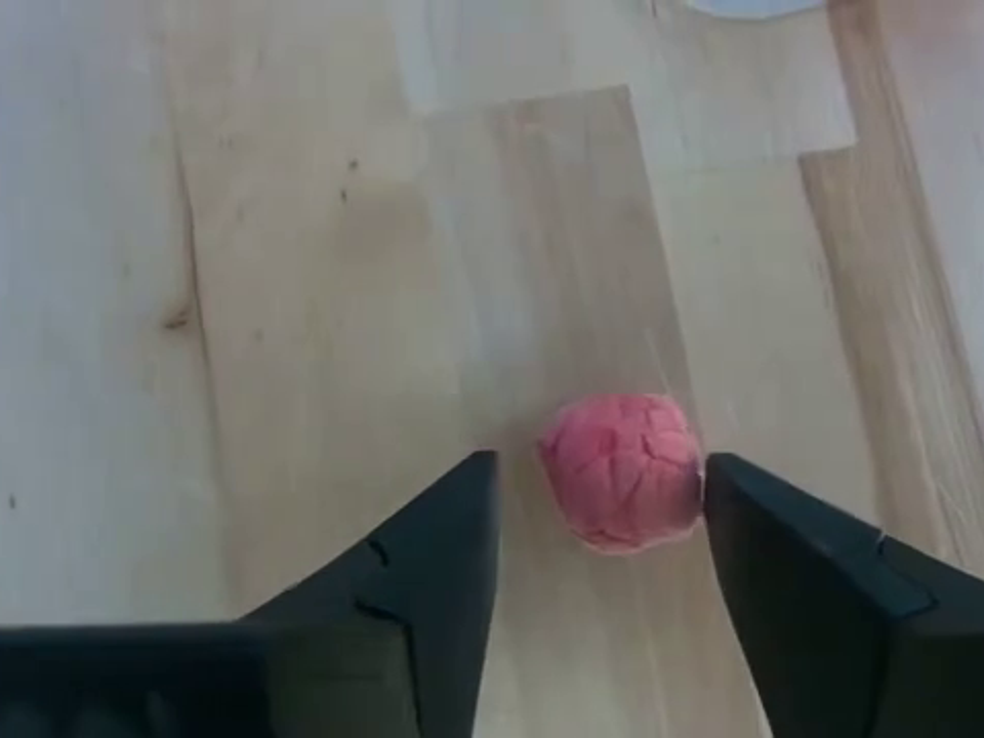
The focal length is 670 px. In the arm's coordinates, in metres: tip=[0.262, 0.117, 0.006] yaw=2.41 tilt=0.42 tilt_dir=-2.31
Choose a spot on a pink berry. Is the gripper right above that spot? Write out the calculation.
Pink berry: pixel (620, 472)
Where the gripper would land: (620, 480)
Offset right in the picture ~ 0.000 m
Offset up in the picture ~ 0.001 m
Picture right, in the arm's axes = (cos(yaw), sin(yaw)) = (cos(2.41), sin(2.41)) = (-0.744, 0.668)
Picture up, in the arm's axes = (-sin(yaw), cos(yaw)) = (-0.668, -0.744)
Move = offset right * picture right + offset up * picture up = 0.000 * (-0.744, 0.668) + 0.001 * (-0.668, -0.744) = (-0.001, -0.001) m
Goal = tip + move = (0.262, 0.117) + (-0.001, -0.001) = (0.261, 0.116) m
Distance to move = sqrt((-0.001)**2 + (-0.001)**2) = 0.001 m
Lined up (within 0.02 m)? 0.001 < 0.02, so yes
